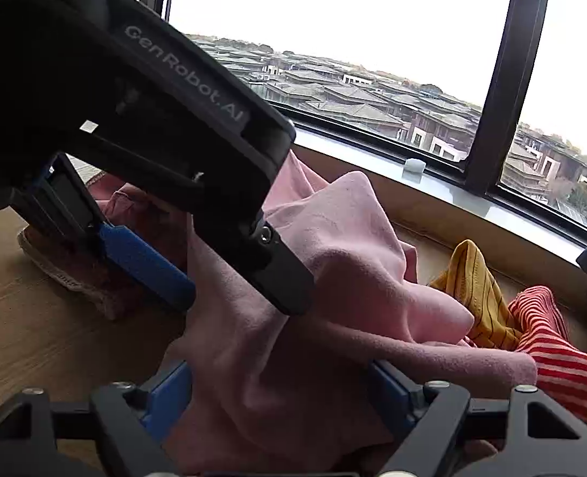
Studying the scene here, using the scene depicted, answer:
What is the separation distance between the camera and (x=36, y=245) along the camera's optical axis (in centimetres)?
33.7

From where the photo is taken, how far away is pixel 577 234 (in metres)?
0.59

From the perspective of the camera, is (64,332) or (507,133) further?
(507,133)

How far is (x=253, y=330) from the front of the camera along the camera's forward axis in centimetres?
16.2

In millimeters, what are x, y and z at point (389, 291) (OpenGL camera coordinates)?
(41, -22, -168)

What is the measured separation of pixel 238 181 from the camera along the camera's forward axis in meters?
0.12

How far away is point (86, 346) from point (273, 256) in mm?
210

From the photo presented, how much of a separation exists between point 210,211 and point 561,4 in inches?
28.52

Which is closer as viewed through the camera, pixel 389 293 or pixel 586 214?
pixel 389 293

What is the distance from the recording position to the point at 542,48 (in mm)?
540

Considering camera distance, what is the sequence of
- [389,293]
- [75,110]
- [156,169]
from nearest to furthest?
1. [75,110]
2. [156,169]
3. [389,293]

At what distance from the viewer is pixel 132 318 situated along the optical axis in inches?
12.51

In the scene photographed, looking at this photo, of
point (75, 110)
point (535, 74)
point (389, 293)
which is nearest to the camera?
point (75, 110)

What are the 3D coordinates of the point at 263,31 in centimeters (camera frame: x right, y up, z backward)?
(-6.5, 48.6, -84.7)

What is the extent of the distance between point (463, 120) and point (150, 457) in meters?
0.77

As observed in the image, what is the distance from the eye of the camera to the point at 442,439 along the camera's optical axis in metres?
0.07

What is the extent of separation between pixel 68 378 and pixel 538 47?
78.3 centimetres

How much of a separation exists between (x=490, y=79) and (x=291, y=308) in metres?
0.64

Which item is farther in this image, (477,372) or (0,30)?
(477,372)

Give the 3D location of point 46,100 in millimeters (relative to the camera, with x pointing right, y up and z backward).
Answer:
(-65, 38, -87)

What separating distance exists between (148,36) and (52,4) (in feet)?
0.09

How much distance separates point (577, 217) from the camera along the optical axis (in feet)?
2.00

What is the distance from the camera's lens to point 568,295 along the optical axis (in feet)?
1.64
